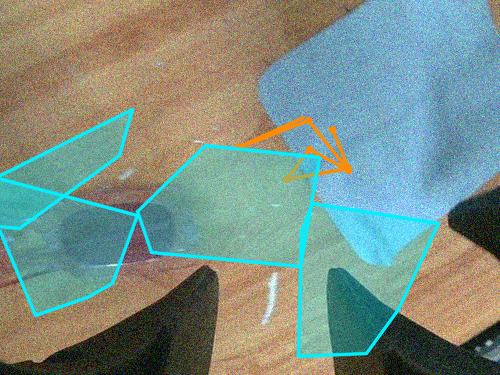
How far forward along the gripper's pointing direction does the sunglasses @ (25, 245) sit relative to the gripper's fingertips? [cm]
4.0 cm
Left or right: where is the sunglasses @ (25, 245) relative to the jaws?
Left
